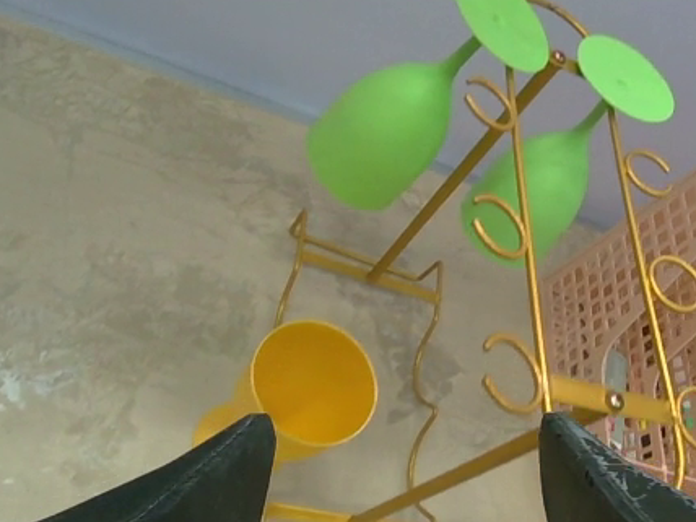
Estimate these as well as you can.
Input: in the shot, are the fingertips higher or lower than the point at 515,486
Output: higher
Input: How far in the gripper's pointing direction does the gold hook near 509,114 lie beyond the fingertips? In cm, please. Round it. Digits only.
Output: 22
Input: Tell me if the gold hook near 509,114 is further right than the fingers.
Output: yes
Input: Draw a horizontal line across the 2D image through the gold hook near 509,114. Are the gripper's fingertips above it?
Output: no
